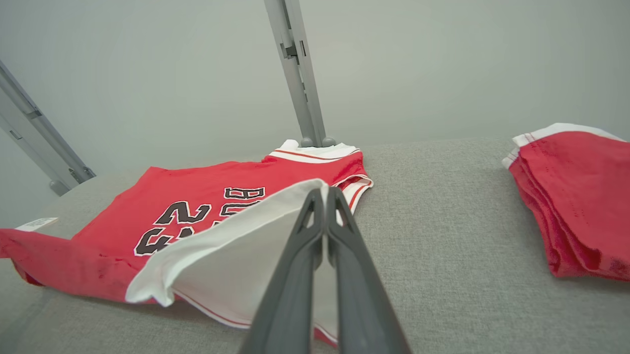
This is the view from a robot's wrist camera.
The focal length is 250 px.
[INFO] the wall at column 447, row 56 depth (from camera): 543 millimeters
[INFO] the surface at column 148, row 134–the wall at column 447, row 56 distance: 952 millimeters
[INFO] depth to the surface at column 267, row 323: 55 millimeters
[INFO] the white sleeve at column 235, row 247 depth (from camera): 116 millimeters
[INFO] the surface at column 103, row 8 rearward offset from the surface at column 323, row 155: 241 millimeters
[INFO] the surface at column 264, row 219 depth value: 116 millimeters
[INFO] camera-to-surface at column 97, row 291 distance: 249 millimeters
